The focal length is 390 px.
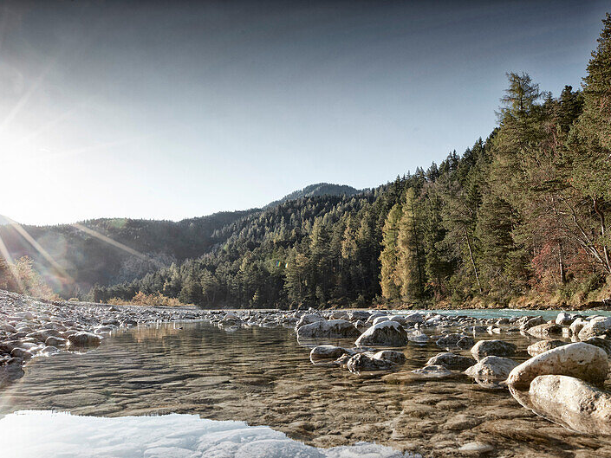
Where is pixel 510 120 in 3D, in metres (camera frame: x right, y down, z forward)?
(17.98, -9.47, 32.40)

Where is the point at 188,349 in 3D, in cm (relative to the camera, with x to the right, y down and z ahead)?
(-289, 308, 1051)

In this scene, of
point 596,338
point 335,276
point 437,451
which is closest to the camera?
point 437,451

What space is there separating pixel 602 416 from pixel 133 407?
4.31 m

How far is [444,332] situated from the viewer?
12.3 meters

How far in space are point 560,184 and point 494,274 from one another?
12.6 m

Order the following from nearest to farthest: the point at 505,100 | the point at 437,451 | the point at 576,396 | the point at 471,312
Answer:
the point at 437,451, the point at 576,396, the point at 471,312, the point at 505,100

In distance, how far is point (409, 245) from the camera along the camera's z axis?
46.7m

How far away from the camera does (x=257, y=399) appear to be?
14.6 ft

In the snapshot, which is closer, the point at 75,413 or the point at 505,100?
the point at 75,413

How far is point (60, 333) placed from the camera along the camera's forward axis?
11901mm

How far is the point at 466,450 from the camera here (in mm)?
2482

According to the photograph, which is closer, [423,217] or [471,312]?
[471,312]

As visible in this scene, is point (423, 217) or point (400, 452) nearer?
point (400, 452)

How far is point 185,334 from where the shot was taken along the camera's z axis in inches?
658

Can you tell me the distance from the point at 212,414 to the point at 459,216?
37.2 meters

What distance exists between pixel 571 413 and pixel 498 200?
32.1 meters

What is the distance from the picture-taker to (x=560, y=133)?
24843 millimetres

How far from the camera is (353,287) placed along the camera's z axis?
67.9 meters

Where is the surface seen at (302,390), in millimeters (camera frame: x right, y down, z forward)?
(-7, 1958, 4798)

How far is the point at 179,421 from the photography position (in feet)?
12.0

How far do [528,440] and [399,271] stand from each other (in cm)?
4713

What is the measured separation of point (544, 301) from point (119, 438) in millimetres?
28183
